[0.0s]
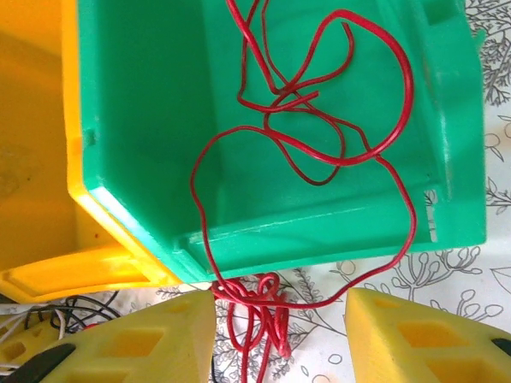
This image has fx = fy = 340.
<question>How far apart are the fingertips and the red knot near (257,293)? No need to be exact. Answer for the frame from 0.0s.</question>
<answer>around 7 cm</answer>
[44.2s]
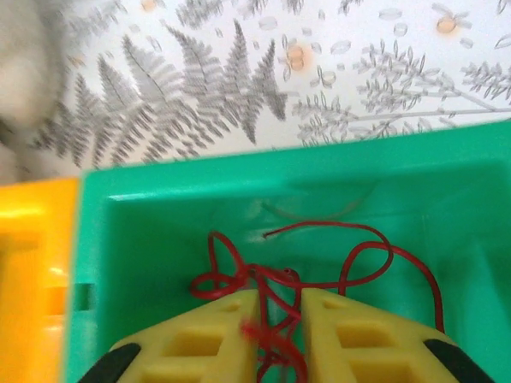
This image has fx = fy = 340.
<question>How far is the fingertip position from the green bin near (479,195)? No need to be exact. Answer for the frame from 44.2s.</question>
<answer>around 6 cm</answer>
